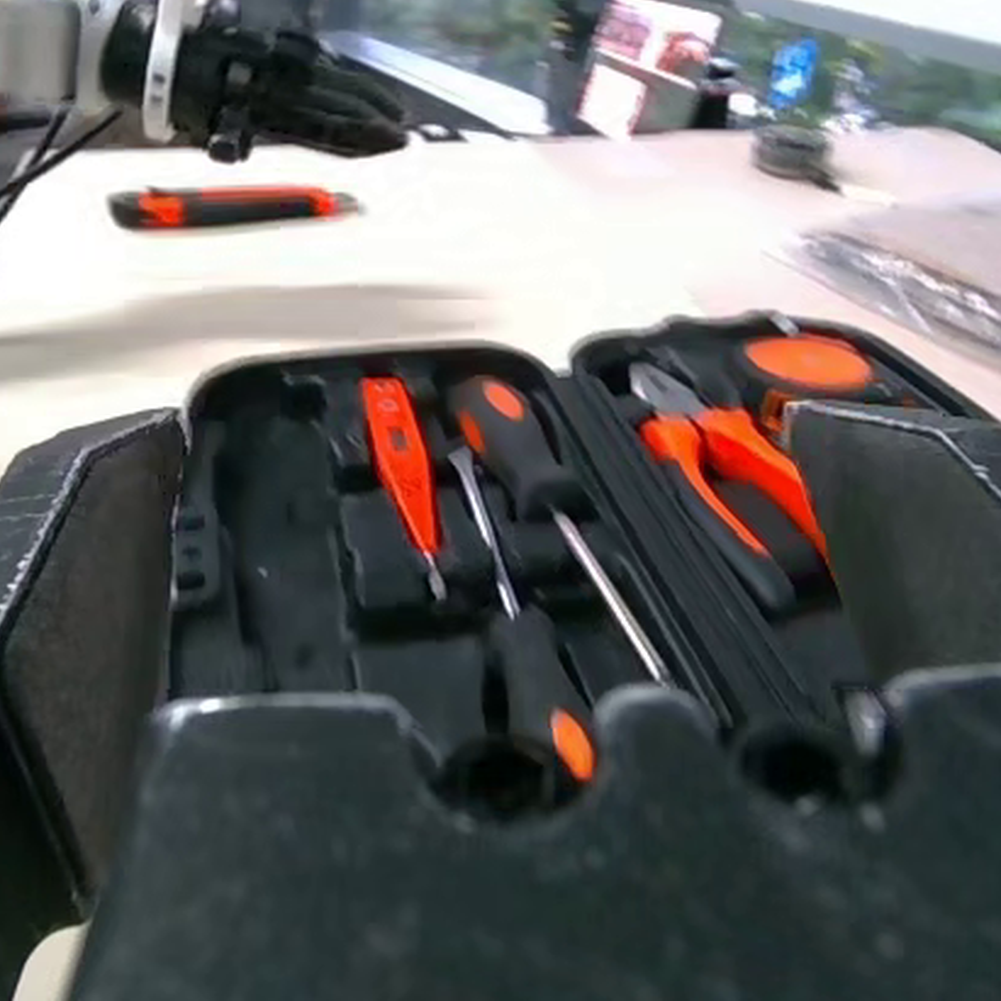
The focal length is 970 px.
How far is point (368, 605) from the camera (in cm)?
27.3
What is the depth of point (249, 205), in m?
0.608
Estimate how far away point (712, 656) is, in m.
0.248
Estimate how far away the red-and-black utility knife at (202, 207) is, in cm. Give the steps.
Physical span ≈ 15.7 cm
Edges: (110, 211), (356, 203)
Apparent span = √((356 - 110)² + (211 - 203)²) = 246 px
Distance from the camera = focal length × physical span / apparent span = 970 × 15.7 / 246 = 61.9 cm
